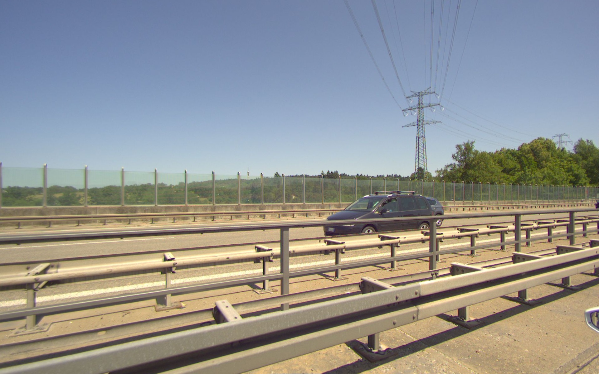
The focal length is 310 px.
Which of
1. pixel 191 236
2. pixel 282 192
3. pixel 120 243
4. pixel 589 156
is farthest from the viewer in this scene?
pixel 589 156

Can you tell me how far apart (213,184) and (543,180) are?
226 feet

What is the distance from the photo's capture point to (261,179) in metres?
25.3

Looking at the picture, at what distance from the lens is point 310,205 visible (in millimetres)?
27562

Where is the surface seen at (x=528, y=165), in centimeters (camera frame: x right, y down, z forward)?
(5523, -560, 7490)

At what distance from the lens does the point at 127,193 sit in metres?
20.5

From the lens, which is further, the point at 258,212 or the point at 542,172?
the point at 542,172

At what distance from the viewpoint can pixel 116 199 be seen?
66.6 ft

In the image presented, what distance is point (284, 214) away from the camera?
1024 inches

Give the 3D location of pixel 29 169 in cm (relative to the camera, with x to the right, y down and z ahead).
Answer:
(-1589, -111, 1792)

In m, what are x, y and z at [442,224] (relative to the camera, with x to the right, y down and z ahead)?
(3.39, 0.82, 7.39)

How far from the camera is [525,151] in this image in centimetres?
7979

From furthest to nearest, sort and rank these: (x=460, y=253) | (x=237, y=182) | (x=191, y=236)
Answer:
(x=237, y=182) → (x=191, y=236) → (x=460, y=253)

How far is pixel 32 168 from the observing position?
59.2ft

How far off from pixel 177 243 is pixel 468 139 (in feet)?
276

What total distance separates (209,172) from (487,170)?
7596cm

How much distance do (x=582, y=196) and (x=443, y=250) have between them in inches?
2915

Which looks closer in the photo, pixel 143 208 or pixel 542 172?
pixel 143 208

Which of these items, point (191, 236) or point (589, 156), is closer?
point (191, 236)

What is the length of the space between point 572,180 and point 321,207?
68890 mm

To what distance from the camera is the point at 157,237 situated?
11802 millimetres

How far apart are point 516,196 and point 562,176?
24296 mm

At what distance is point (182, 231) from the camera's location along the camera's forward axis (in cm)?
1410
